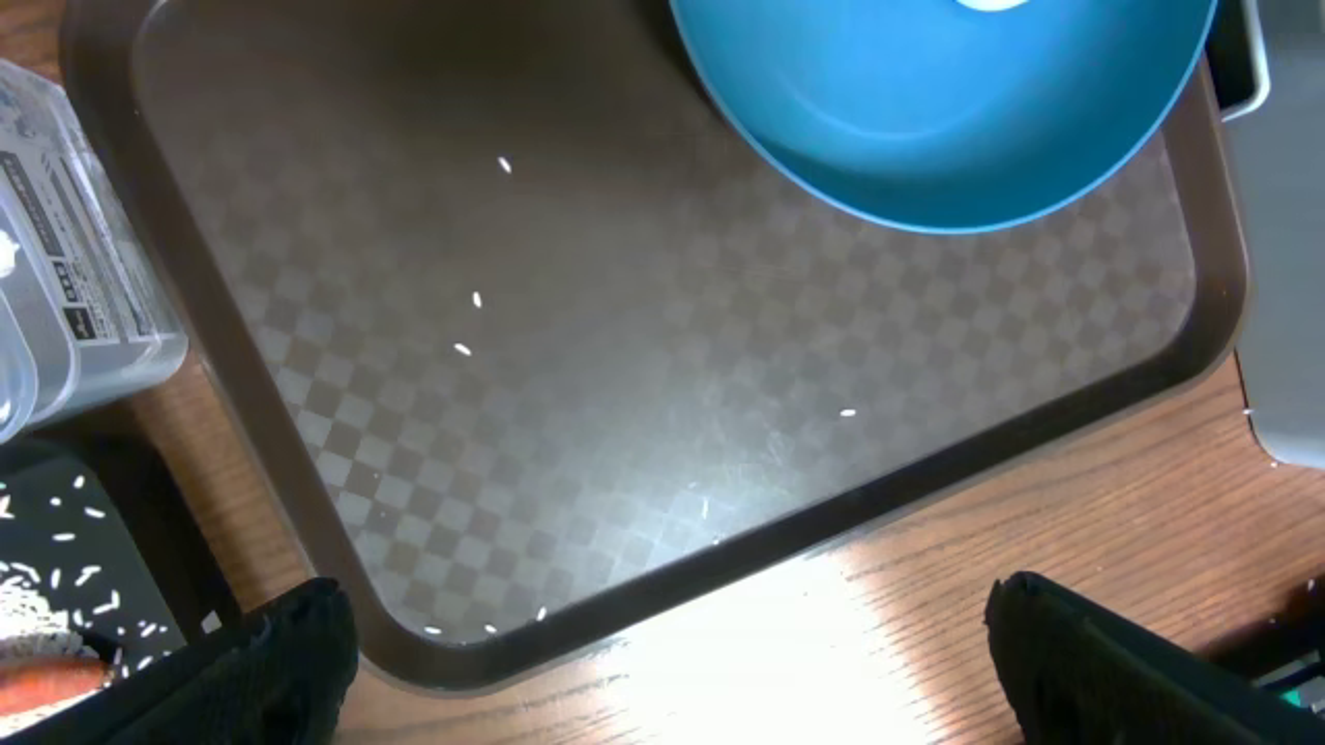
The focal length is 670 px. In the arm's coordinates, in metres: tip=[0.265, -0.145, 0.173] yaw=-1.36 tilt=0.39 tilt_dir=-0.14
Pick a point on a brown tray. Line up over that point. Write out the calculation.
Brown tray: pixel (560, 454)
Going straight down, the gripper lands at: (602, 417)
Gap right in the picture ≈ -0.016 m
Gap up in the picture ≈ -0.015 m
Picture right, in the arm's axes = (cos(yaw), sin(yaw)) = (cos(-1.36), sin(-1.36)) = (0.209, -0.978)
Picture up, in the arm's axes = (-sin(yaw), cos(yaw)) = (0.978, 0.209)
Move = gap right * picture right + gap up * picture up = -0.016 * (0.209, -0.978) + (-0.015) * (0.978, 0.209) = (-0.018, 0.013) m
Target = tip + move = (0.265, -0.145) + (-0.018, 0.013) = (0.247, -0.132) m
Distance to move = sqrt((-0.018)^2 + 0.013^2) = 0.022 m
Lined up before moving (within 0.02 m)? 0.022 >= 0.02, so no
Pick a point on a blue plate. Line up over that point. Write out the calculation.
Blue plate: pixel (949, 114)
Going straight down, the gripper lands at: (602, 417)
Gap right in the picture ≈ 0.142 m
Gap up in the picture ≈ 0.126 m
Picture right, in the arm's axes = (cos(yaw), sin(yaw)) = (cos(-1.36), sin(-1.36)) = (0.209, -0.978)
Picture up, in the arm's axes = (-sin(yaw), cos(yaw)) = (0.978, 0.209)
Move = gap right * picture right + gap up * picture up = 0.142 * (0.209, -0.978) + 0.126 * (0.978, 0.209) = (0.153, -0.113) m
Target = tip + move = (0.265, -0.145) + (0.153, -0.113) = (0.418, -0.258) m
Distance to move = sqrt(0.153^2 + (-0.113)^2) = 0.190 m
Lined up before moving (within 0.02 m)? 0.190 >= 0.02, so no
